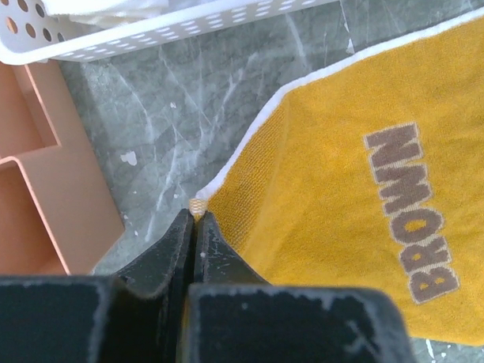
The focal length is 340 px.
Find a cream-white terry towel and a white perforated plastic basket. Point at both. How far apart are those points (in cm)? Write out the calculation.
Cream-white terry towel: pixel (106, 5), depth ≈ 19.1 cm
White perforated plastic basket: pixel (24, 36), depth ≈ 19.1 cm
Difference in the image plane ≈ 5.0 cm
Depth difference = 19.1 − 19.1 = 0.0 cm
Straight-line distance = √(difference in the image plane² + depth difference²) = √(5.0² + 0.0²) = 5.0 cm
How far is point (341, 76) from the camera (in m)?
0.238
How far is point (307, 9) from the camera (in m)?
0.234
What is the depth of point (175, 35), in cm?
21.7
